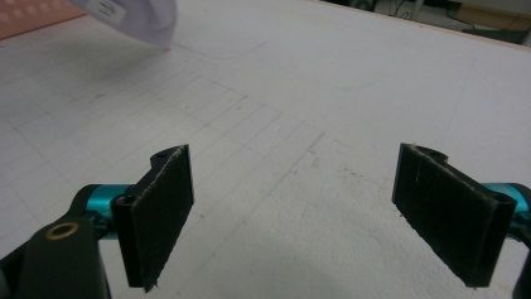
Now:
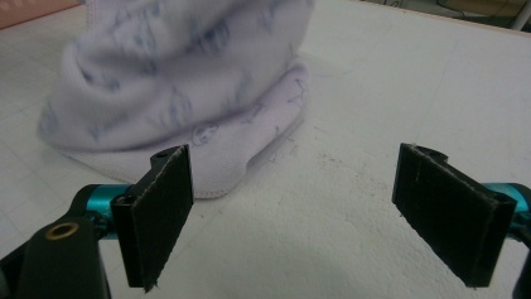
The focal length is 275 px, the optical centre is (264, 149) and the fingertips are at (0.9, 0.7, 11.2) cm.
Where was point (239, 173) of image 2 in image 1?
[262, 184]
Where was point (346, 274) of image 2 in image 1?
[370, 290]
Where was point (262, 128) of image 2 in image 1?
[284, 139]
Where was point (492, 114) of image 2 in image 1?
[513, 132]
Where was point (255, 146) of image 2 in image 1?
[275, 157]
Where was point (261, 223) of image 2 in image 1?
[286, 235]
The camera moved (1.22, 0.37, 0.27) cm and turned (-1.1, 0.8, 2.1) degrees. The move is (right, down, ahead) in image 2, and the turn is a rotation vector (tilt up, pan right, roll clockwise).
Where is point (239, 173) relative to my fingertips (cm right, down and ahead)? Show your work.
In image 1: (262, 184)
Lens distortion: small
Without the rotation = (262, 184) rotated by (1.1, -0.8, -2.1) degrees = (259, 179)
Disparity in x = 259 - 239 = 20 px
Pixels from centre = 259 - 264 = -5 px
Depth = (focal length * move right - pixels from centre * move ahead) / disparity = (275 * 1.22 - (-5) * 0.27) / 20 = (335.5 - (-1.35)) / 20 = 336.85 / 20 = 16.8 cm
Right of the camera = (x - centre x) * depth / focal length = (239 - 264) * 16.8 / 275 = -1.5 cm
Down from the camera = (y - centre y) * depth / focal length = (173 - 149) * 16.8 / 275 = 1.5 cm
Offset = (right, down, depth) - fingertips = (-1.5, 1.5, 16.8) - (0.9, 0.7, 11.2) = (-2.4, 0.8, 5.6) cm
Would the fingertips close on that exact spot? no
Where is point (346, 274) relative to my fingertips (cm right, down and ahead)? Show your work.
In image 1: (370, 290)
Lens distortion: small
Without the rotation = (370, 290) rotated by (1.1, -0.8, -2.1) degrees = (370, 279)
Disparity in x = 370 - 346 = 24 px
Pixels from centre = 370 - 264 = 106 px
Depth = (focal length * move right - pixels from centre * move ahead) / disparity = (275 * 1.22 - 106 * 0.27) / 24 = (335.5 - 28.62) / 24 = 306.88 / 24 = 12.8 cm
Right of the camera = (x - centre x) * depth / focal length = (346 - 264) * 12.8 / 275 = 3.8 cm
Down from the camera = (y - centre y) * depth / focal length = (274 - 149) * 12.8 / 275 = 5.8 cm
Offset = (right, down, depth) - fingertips = (3.8, 5.8, 12.8) - (0.9, 0.7, 11.2) = (2.9, 5.1, 1.6) cm
Would the fingertips close on that exact spot? no
